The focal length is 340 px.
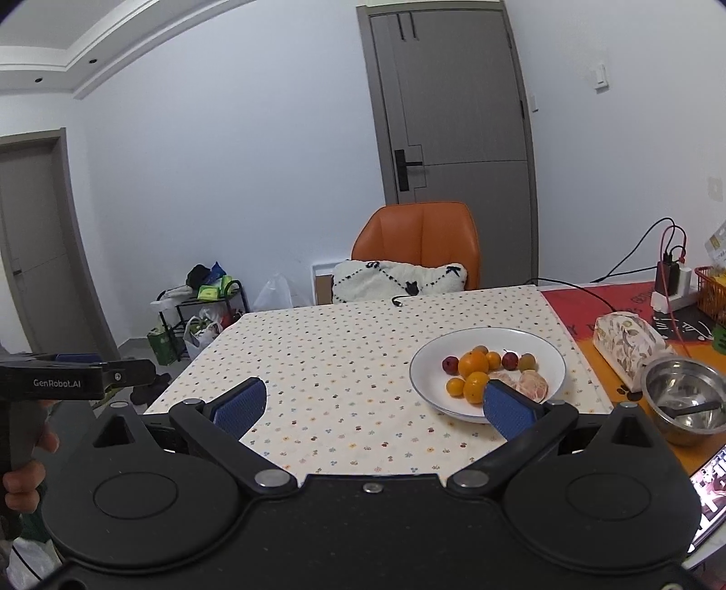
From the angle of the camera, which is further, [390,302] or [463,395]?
[390,302]

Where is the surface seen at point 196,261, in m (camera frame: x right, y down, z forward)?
(-1.197, -0.264, 2.083)

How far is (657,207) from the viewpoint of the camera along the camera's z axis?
702mm

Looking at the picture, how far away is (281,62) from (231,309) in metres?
1.550

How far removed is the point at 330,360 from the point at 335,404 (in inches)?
4.81

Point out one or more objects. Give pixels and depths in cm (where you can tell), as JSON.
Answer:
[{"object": "steel bowl", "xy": [685, 395]}, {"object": "greenish round fruit", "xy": [527, 362], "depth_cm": 41.5}, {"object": "peeled citrus", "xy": [533, 386], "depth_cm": 35.4}, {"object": "plate", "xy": [427, 363], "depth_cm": 45.7}]

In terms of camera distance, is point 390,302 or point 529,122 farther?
point 529,122

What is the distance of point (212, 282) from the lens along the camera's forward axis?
77.82 inches

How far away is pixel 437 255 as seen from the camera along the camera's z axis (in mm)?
1135

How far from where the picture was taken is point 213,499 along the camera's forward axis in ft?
0.152

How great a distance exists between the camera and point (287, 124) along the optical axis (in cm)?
172.2

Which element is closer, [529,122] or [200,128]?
[529,122]

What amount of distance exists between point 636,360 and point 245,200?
80.58 inches

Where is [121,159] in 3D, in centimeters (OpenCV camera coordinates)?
(-186.4, -104.2, 184.4)

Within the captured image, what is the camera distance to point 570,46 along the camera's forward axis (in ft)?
2.897

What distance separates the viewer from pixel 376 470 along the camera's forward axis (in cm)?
32.4

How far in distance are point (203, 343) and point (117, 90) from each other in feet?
6.801

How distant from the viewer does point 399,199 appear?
5.996ft
